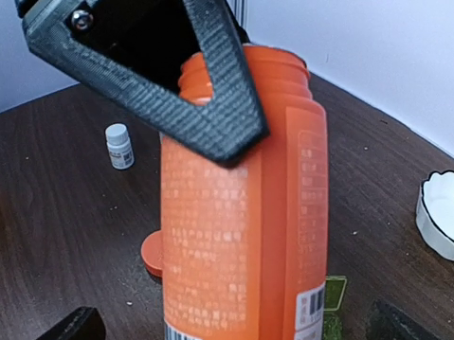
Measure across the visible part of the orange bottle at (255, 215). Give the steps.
True size ≈ 4.7 cm
Edges: (161, 215), (327, 215)
Size in the image = 327 - 161 = 166 px
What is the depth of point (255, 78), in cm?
8.4
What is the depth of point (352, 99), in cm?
61.3
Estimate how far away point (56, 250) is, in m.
0.326
